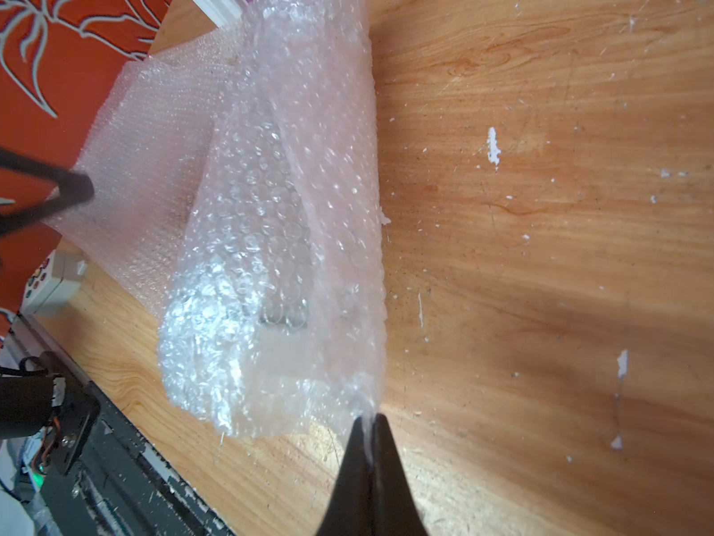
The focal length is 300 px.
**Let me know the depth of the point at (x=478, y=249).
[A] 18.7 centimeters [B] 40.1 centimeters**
[A]

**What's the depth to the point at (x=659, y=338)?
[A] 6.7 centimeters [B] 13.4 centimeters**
[B]

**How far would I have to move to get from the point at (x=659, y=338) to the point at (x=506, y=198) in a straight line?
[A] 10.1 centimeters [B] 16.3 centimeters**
[A]

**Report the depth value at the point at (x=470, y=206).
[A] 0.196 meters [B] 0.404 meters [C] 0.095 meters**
[A]

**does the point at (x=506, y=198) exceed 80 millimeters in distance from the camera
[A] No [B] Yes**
[B]

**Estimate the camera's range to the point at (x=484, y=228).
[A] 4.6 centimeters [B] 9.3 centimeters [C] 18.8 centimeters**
[C]

